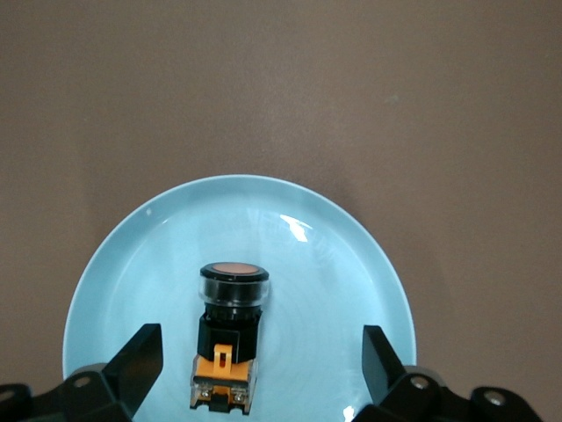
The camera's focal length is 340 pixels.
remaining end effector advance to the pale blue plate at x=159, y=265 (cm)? 3.6 cm
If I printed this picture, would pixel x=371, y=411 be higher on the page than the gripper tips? no
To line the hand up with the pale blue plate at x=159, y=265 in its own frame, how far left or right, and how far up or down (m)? left by 0.062 m; up by 0.030 m
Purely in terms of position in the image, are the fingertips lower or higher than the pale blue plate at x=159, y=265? lower
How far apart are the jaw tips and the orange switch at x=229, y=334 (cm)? 1.7 cm
